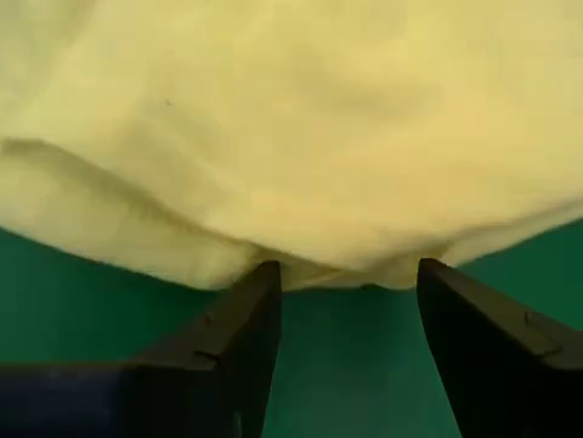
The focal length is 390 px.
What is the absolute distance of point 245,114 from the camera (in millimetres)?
114

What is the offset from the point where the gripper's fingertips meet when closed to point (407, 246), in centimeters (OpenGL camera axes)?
(1.8, 1.1, -0.4)

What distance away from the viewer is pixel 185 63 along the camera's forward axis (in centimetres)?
11.0

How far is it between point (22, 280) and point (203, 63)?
0.255 ft

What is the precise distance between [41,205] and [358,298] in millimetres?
93

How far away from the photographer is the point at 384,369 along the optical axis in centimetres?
12.3

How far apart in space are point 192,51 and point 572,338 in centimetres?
11.0

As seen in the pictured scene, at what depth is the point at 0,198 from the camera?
105 millimetres

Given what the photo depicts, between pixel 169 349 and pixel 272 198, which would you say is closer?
pixel 169 349

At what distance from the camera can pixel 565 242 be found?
135 mm

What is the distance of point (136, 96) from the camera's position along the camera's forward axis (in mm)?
107

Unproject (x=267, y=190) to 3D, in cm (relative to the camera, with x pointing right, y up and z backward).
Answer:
(-0.7, 0.8, -11.2)

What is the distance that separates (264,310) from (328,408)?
0.058 metres

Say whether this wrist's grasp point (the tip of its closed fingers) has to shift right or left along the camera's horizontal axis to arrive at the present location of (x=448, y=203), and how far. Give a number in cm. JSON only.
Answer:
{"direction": "right", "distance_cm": 3.2}

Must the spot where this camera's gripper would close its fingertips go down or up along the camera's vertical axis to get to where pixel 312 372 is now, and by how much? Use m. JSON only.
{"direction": "down", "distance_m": 0.028}

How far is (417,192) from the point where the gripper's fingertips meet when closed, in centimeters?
3.5

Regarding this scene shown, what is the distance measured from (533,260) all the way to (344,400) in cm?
8.1

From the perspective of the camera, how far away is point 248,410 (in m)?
0.073

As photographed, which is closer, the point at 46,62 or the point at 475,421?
the point at 475,421

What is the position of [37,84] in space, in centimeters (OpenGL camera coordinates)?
(-6.6, 3.5, -10.5)

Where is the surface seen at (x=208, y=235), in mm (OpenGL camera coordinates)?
(-22, -4, -108)

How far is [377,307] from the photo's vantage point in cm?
12.4

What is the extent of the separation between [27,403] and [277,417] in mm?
95

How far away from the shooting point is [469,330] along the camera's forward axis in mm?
76

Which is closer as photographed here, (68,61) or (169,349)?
(169,349)
